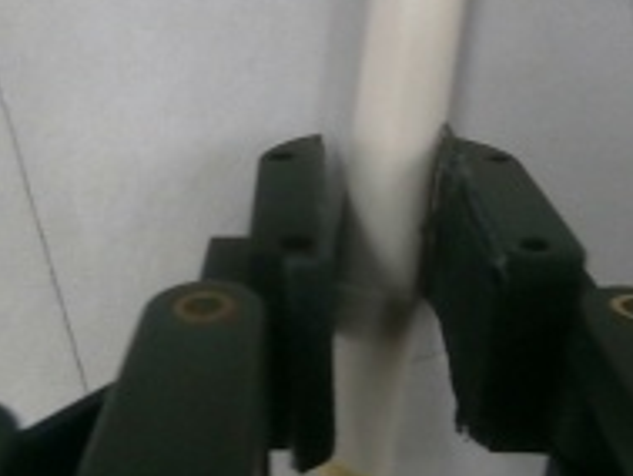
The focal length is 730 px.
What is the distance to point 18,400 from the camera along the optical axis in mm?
109

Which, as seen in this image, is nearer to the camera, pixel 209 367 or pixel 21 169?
pixel 209 367

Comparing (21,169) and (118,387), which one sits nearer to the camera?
(118,387)

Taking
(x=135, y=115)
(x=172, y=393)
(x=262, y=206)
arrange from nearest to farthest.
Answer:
1. (x=172, y=393)
2. (x=262, y=206)
3. (x=135, y=115)

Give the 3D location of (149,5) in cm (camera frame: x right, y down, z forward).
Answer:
(-2.4, -3.3, 10.5)

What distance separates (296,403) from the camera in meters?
0.078

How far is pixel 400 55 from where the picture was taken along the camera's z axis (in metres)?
0.091

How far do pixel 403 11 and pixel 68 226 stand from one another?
0.186ft

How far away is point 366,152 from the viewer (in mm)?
91

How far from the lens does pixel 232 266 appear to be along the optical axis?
0.088 metres

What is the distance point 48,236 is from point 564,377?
75mm

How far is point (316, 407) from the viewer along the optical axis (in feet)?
0.258

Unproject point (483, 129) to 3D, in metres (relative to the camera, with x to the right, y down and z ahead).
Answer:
(0.024, -0.016, 0.105)

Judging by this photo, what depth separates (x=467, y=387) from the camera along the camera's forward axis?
83mm

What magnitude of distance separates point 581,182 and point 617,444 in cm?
5.2

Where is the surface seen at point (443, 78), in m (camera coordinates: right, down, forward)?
(0.016, -0.020, 0.091)

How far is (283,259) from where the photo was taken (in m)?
0.078

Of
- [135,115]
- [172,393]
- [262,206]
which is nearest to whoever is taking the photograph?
[172,393]

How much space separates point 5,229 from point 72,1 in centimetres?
3.4

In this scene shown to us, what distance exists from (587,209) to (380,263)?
0.116 feet

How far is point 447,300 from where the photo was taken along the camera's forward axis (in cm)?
8.9

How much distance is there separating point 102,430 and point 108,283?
0.051 meters

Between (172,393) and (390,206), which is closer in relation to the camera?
(172,393)
